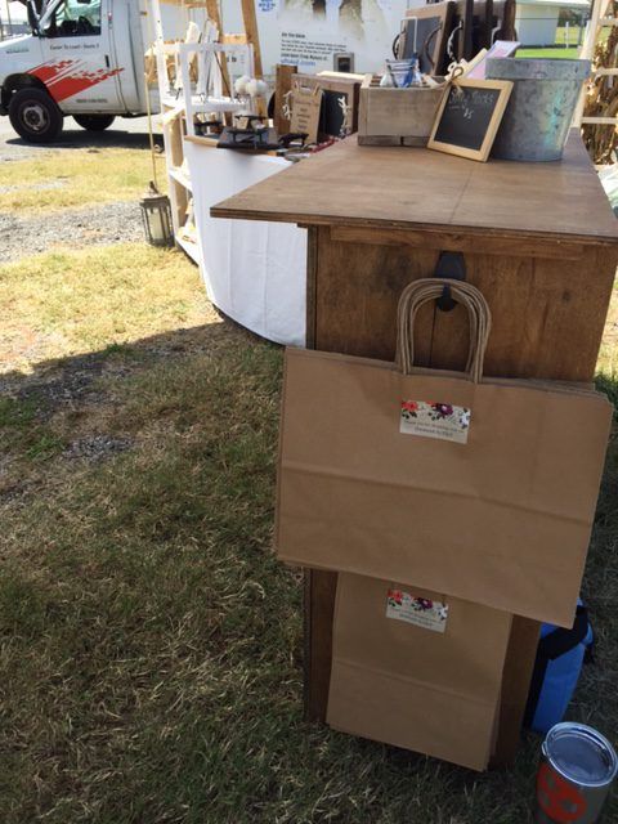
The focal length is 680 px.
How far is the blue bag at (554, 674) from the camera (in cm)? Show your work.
Endpoints: (580, 598), (556, 724)
Real size ≈ 30.7 cm
Size in the image = √((580 − 556)² + (724 − 598)²) = 128 px
Distance = focal length × real size / size in the image = 680 × 30.7 / 128 = 163.1 cm
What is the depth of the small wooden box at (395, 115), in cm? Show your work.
Endpoints: (357, 114), (437, 114)
Real size ≈ 21.2 cm
Size in the image = 437 − 357 = 80 px
Distance = focal length × real size / size in the image = 680 × 21.2 / 80 = 180.2 cm
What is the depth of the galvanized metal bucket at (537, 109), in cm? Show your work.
Endpoints: (537, 57), (537, 162)
Real size ≈ 24.3 cm
Size in the image = 162 − 57 = 105 px
Distance = focal length × real size / size in the image = 680 × 24.3 / 105 = 157.4 cm
